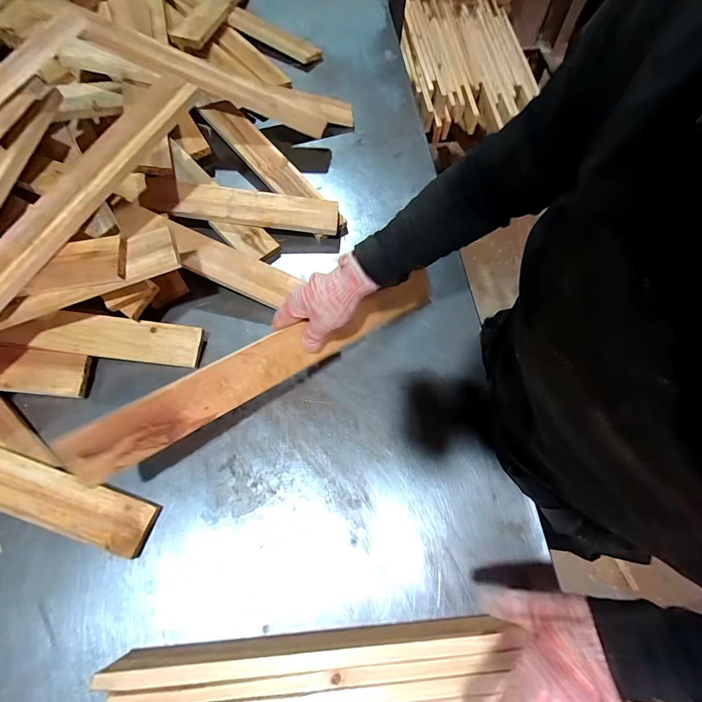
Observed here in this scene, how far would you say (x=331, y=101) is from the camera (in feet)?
2.47

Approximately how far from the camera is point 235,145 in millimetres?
694

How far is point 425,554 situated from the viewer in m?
0.45

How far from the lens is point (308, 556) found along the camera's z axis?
44.3cm

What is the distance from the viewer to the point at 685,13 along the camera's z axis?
0.14 meters

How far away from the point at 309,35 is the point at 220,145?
0.39 m

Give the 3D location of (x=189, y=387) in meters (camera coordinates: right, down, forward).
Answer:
(-0.183, 0.042, 0.410)

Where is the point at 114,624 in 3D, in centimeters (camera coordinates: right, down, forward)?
(-26.8, 31.0, 41.0)

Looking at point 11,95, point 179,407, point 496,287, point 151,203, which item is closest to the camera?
point 179,407

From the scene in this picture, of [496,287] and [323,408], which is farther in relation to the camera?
[496,287]

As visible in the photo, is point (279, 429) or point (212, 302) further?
point (212, 302)

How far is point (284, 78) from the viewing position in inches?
31.76

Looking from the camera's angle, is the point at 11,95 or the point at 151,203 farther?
the point at 151,203

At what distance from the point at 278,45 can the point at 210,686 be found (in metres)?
1.17

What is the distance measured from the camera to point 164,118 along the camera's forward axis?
1.636 feet

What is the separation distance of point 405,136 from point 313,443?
0.66 m

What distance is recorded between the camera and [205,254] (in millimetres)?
569

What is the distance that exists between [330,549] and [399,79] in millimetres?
961

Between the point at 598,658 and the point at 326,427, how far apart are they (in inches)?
13.51

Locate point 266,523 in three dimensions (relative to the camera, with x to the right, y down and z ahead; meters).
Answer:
(-0.107, 0.217, 0.455)

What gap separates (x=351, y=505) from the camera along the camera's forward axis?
0.46 m

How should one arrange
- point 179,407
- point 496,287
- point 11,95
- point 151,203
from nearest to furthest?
point 179,407, point 11,95, point 151,203, point 496,287

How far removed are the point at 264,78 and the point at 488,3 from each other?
44.50 inches
